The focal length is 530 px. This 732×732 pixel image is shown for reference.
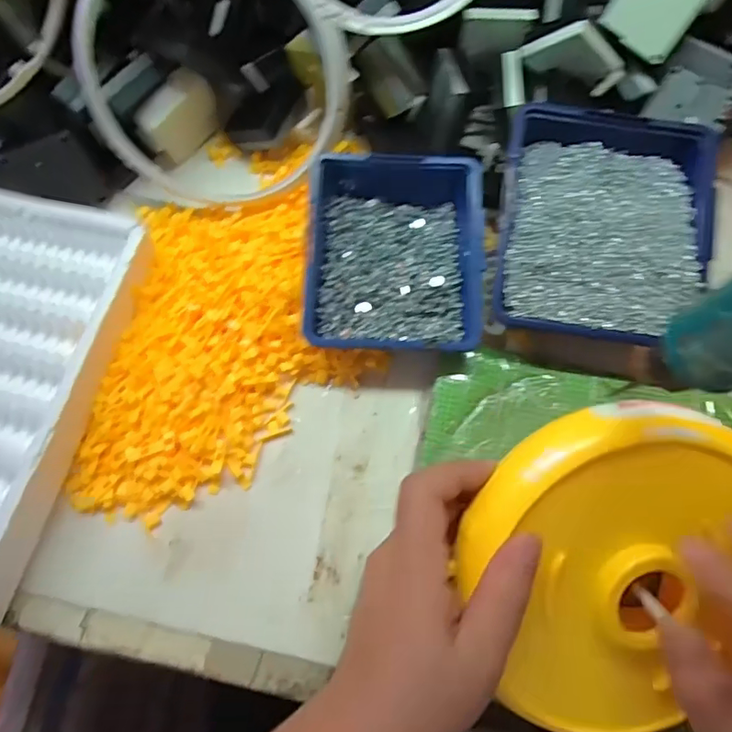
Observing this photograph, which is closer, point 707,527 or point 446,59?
point 707,527

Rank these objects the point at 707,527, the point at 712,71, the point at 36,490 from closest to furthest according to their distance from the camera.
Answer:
1. the point at 707,527
2. the point at 36,490
3. the point at 712,71

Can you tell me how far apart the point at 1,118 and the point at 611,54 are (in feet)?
1.498

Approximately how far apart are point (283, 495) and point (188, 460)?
0.068 meters

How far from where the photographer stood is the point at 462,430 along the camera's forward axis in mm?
371

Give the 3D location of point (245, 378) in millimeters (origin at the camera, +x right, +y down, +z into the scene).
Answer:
(-83, 8, 375)

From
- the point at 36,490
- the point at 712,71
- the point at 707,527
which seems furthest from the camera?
the point at 712,71

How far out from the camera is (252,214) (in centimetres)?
42.5

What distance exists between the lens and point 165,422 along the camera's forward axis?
36.7 cm

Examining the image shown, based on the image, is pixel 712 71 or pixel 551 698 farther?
pixel 712 71

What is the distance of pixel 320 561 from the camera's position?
36.0cm

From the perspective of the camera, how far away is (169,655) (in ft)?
1.135

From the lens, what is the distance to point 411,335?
377 millimetres

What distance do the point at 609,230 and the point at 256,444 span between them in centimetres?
28.6

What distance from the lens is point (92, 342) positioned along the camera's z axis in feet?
1.164

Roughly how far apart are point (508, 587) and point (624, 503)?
7.1 centimetres

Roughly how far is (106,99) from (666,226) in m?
0.402

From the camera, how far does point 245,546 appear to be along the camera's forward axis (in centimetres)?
36.6

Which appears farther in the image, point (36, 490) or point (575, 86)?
point (575, 86)

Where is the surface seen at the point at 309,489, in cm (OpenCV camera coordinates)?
(-3.8, 8.5, 37.6)

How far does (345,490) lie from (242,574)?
0.084 metres

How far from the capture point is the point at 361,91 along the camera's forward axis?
404 millimetres

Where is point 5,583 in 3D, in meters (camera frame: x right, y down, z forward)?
(-0.213, 0.128, 0.334)
